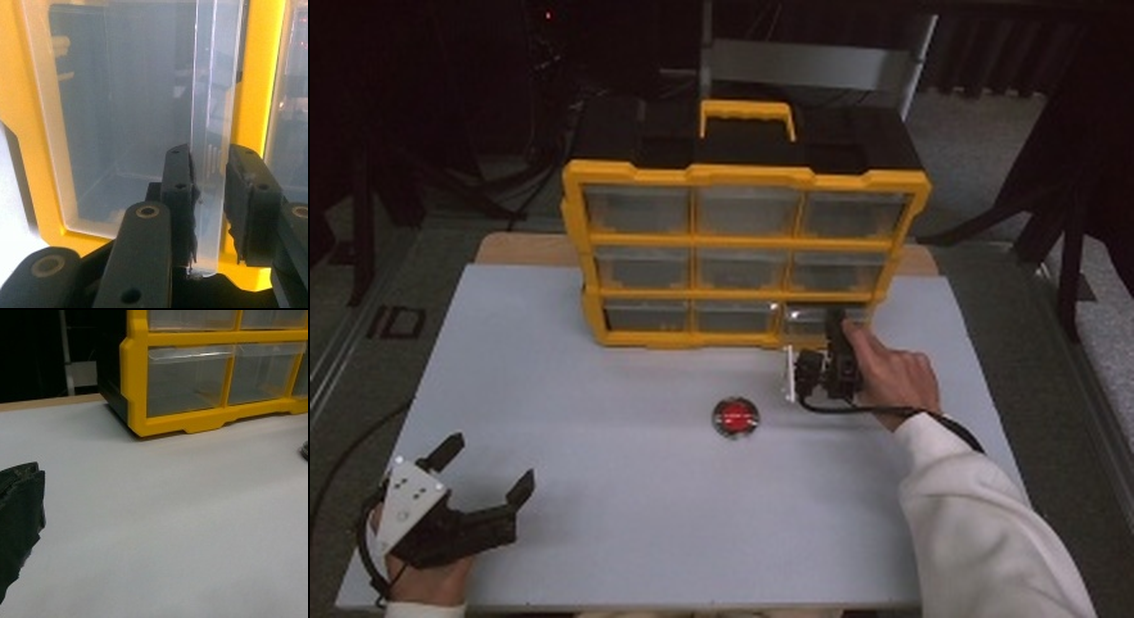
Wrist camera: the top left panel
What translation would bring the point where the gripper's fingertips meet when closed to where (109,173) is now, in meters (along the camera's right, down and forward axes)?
(-0.041, 0.003, 0.028)

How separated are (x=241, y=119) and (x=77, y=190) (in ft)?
0.30

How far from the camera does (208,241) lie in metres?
0.11

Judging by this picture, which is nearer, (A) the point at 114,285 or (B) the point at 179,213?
(A) the point at 114,285

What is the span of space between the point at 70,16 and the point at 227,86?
61 mm

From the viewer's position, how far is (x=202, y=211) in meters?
0.10

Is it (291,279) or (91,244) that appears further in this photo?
(91,244)

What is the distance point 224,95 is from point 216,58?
0.037ft

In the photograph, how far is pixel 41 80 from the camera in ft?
0.35

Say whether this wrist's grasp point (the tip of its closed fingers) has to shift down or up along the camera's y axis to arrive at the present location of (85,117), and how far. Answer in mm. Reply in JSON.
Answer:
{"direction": "up", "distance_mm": 22}

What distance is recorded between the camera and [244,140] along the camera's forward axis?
0.299 ft

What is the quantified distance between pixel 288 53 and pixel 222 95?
0.10m

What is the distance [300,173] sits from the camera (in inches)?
6.89

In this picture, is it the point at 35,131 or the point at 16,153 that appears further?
the point at 16,153

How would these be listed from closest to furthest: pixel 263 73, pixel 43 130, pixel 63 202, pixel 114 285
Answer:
1. pixel 114 285
2. pixel 263 73
3. pixel 43 130
4. pixel 63 202

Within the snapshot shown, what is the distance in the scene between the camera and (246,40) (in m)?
0.08

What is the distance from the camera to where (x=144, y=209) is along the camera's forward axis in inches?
2.77

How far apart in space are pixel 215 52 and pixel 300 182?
136 millimetres

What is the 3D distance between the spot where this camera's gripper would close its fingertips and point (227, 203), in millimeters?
22

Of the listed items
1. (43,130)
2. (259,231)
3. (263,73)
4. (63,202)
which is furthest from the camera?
(63,202)

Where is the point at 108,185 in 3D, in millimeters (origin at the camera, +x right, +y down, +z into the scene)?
(-22, 16, 141)

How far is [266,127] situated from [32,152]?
4.15 inches

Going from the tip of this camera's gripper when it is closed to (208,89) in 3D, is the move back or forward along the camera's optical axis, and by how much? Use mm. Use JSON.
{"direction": "back", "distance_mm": 28}

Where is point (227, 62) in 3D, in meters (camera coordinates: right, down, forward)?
(0.022, -0.027, 0.081)

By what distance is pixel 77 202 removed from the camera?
6.07 inches

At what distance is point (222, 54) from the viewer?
8.0 centimetres

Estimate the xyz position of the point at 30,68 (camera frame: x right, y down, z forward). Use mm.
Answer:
(-46, -32, 110)
